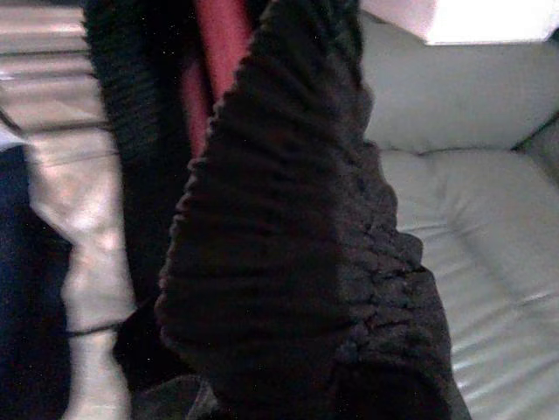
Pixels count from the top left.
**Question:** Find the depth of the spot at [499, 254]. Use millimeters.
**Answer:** 572 millimeters

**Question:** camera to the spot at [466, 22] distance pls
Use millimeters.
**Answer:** 639 millimeters

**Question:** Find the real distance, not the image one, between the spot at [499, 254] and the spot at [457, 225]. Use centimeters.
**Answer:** 7.6 centimeters

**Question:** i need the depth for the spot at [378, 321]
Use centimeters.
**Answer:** 7.9 centimeters

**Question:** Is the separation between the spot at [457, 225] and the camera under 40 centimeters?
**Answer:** no

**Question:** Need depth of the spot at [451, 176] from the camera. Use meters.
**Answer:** 0.680 meters

